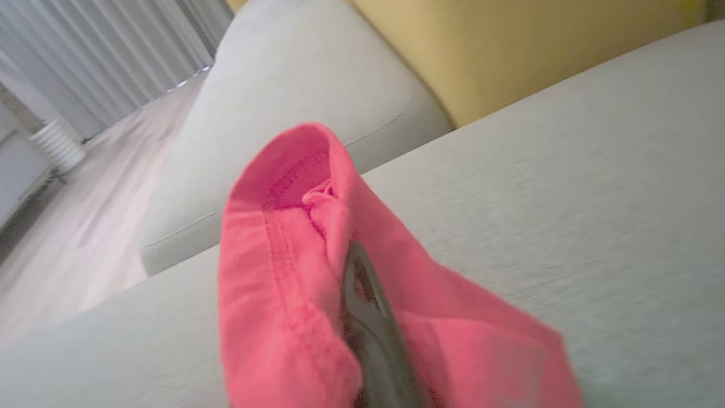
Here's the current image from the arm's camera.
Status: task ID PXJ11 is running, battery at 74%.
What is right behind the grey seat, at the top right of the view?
A yellow cushion
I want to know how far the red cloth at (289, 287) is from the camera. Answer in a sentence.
The red cloth at (289, 287) sits about 86 millimeters away.
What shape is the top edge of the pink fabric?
Rounded, like a curved loop
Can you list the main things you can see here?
I can see a pink cloth item, a gripper finger, a grey sofa, a yellow cushion, a pale floor and grey curtains.
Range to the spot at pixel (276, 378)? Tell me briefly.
Looks like 65 millimeters.
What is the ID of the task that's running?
PXJ11
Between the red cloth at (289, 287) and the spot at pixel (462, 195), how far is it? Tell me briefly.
About 247 millimeters.
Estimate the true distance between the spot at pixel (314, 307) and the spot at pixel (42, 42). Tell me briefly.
Roughly 4290 millimeters.
